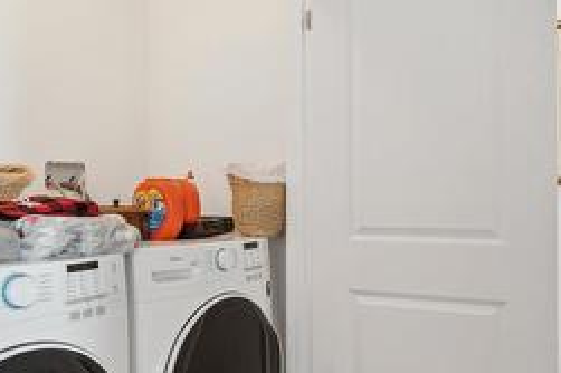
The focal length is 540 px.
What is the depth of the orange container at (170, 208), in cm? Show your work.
Opposite edges: (133, 203), (200, 203)
Physical span ~ 23.7 cm
Apparent span = 200 - 133 = 67 px
Depth = focal length * physical span / apparent span = 540 * 23.7 / 67 = 191.0 cm
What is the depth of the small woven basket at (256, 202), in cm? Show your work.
Opposite edges: (255, 180), (255, 236)
Physical span ~ 20.7 cm
Apparent span = 236 - 180 = 56 px
Depth = focal length * physical span / apparent span = 540 * 20.7 / 56 = 199.6 cm
